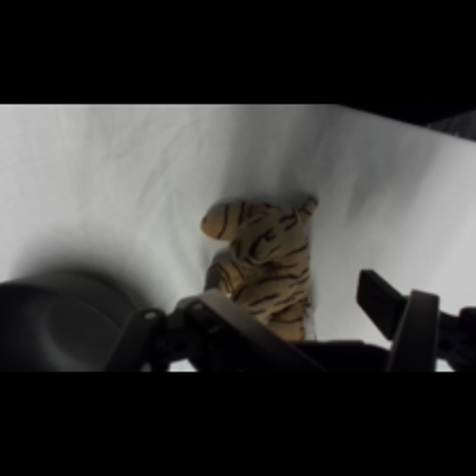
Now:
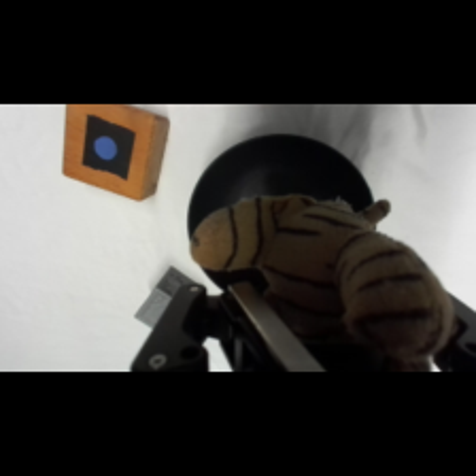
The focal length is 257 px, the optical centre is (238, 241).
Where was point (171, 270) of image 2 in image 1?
out of view
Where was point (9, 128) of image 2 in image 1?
out of view
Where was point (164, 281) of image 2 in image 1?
out of view
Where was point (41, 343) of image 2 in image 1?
out of view
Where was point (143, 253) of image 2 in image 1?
out of view
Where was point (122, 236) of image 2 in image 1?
out of view
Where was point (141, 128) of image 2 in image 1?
out of view
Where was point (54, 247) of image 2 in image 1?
out of view
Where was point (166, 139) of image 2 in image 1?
out of view
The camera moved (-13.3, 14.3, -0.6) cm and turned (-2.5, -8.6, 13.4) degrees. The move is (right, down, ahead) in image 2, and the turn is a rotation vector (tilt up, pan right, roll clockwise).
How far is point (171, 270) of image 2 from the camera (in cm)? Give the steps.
Same point in image 1: out of view, so can't triangulate
Depth by eye: about 33.7 cm
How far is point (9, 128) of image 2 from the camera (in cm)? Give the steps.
Same point in image 1: out of view, so can't triangulate
Depth by eye: about 29.9 cm
